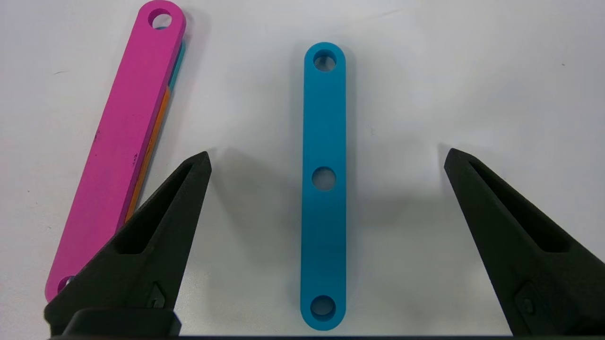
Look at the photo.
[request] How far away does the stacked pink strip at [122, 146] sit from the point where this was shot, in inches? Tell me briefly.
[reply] The estimated depth of the stacked pink strip at [122, 146] from the camera is 4.9 inches.
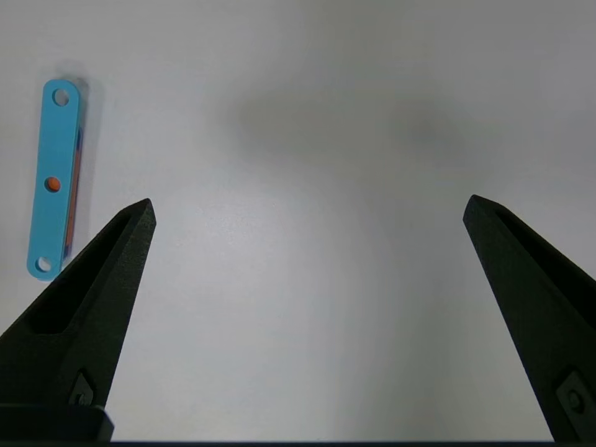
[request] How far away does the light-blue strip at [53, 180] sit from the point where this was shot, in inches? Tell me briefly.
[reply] The estimated depth of the light-blue strip at [53, 180] from the camera is 9.2 inches.
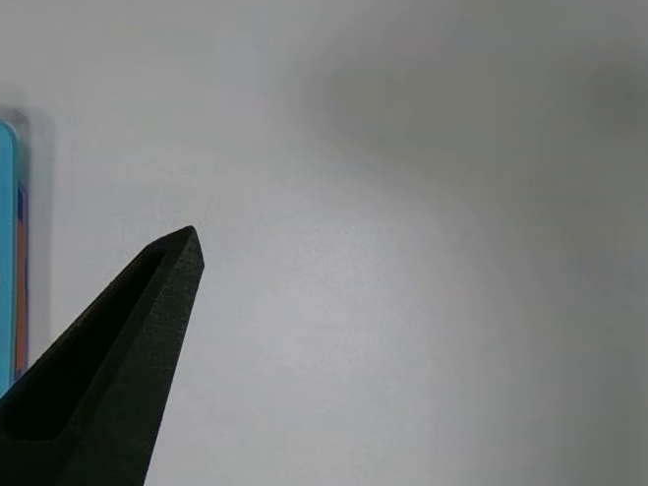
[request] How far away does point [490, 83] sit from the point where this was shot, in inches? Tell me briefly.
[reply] The estimated depth of point [490, 83] from the camera is 9.2 inches.
